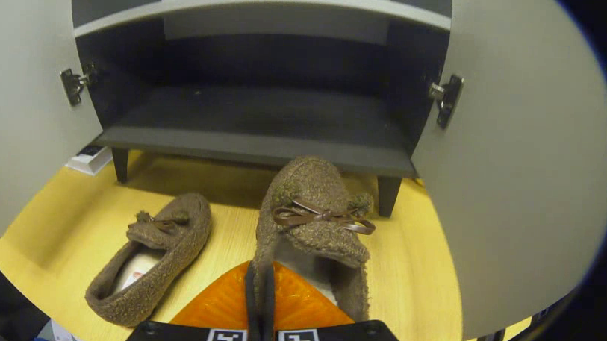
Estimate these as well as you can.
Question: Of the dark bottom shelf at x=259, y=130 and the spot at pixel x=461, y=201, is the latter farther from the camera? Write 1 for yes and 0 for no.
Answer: 0

